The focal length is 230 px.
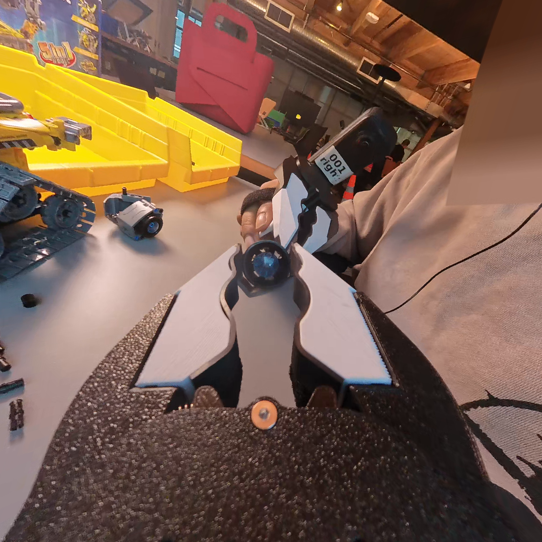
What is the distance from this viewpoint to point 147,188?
1.307 ft

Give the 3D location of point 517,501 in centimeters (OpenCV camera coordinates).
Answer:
(14.4, 13.5, 13.3)

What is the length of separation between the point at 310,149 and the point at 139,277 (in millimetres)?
3481

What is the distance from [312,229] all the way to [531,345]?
169 millimetres

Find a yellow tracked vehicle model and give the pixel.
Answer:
(29, 187)

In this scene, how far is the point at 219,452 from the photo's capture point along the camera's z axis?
46 millimetres

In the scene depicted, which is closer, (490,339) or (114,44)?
(490,339)

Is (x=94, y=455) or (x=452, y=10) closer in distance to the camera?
(x=94, y=455)

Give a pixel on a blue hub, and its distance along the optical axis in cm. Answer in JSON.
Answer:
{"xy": [265, 264], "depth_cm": 13.6}

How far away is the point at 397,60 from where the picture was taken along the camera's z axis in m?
4.780

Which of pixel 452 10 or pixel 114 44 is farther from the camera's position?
pixel 452 10

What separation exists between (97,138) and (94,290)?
353 mm

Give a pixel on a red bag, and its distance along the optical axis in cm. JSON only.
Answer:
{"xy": [223, 76], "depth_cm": 83.3}

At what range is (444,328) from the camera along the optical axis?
0.656 ft

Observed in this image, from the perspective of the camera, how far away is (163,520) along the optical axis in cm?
3.8

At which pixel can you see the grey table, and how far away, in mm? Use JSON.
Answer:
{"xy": [117, 293], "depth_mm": 215}

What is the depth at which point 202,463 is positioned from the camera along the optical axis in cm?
4.5

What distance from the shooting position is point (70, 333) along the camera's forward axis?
0.567ft

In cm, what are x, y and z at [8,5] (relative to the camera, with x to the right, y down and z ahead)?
(-42.7, -43.2, 37.0)

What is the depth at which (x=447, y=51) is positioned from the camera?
406.3 cm

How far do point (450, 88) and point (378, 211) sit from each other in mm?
7071
